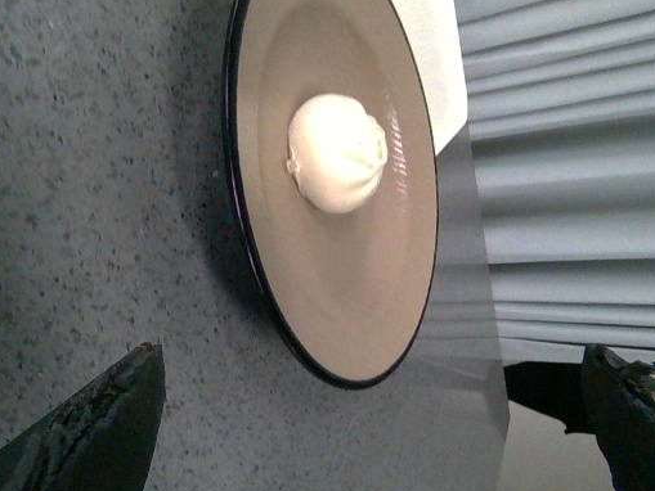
What is the distance between the surface at (296, 223) and the surface at (85, 211), measured point to point, in centimeters? Tell me briefly.
It's about 9.9 cm.
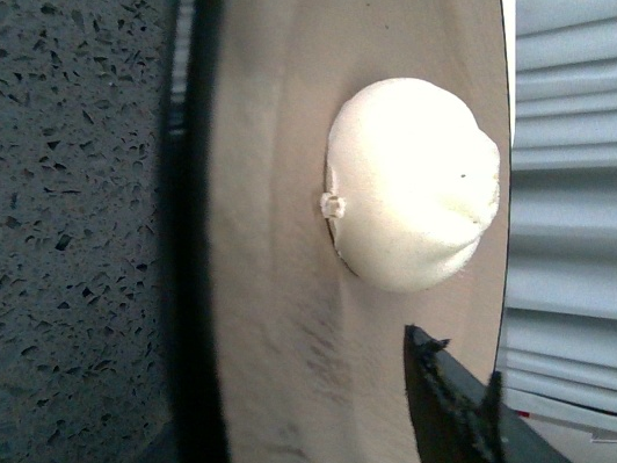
What is the distance between the surface at (553, 286) and the surface at (101, 23), measured point to point, in centimeters? Tell me briefly.
It's about 61.2 cm.
